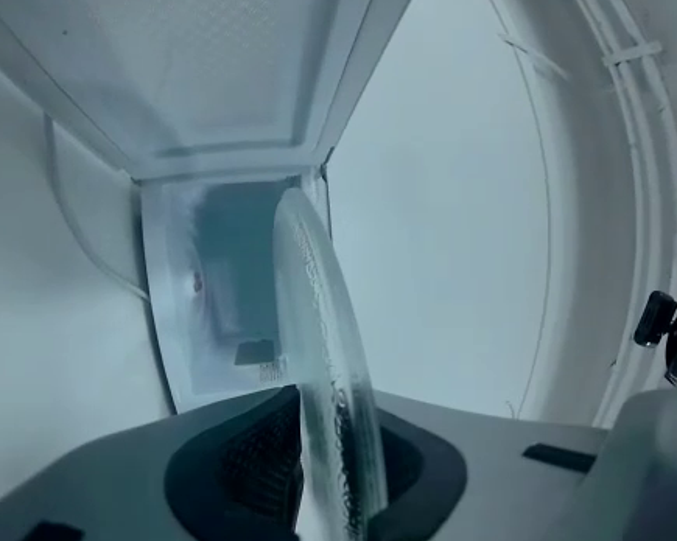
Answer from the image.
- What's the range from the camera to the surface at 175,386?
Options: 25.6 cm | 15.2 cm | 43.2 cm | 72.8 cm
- 25.6 cm
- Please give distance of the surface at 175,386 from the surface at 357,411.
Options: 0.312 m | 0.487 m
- 0.312 m
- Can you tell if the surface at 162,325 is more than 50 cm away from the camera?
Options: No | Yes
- No
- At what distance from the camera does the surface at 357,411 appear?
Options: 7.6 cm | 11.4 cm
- 7.6 cm
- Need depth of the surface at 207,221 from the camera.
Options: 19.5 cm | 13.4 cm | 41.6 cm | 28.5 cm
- 28.5 cm
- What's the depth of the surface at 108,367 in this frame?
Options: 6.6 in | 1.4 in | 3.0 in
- 6.6 in
